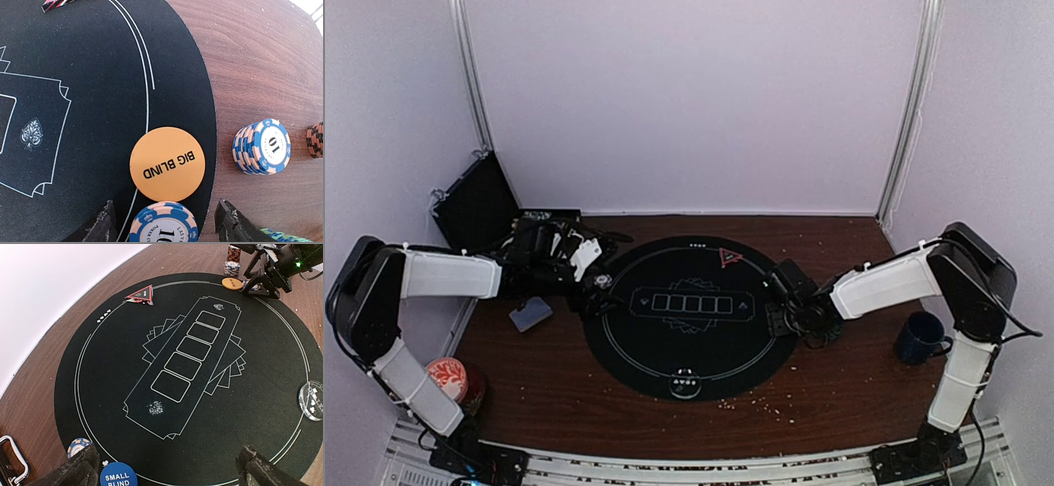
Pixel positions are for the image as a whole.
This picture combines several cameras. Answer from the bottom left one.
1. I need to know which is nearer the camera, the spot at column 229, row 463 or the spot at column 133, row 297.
The spot at column 229, row 463.
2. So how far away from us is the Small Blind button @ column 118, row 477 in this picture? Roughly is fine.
170 millimetres.
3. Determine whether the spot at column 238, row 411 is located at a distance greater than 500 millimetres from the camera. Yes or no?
No.
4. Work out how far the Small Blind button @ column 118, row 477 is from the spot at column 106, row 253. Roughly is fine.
572 millimetres.
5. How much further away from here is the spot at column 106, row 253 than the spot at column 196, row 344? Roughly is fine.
167 millimetres.
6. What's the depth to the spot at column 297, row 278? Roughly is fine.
352 millimetres.
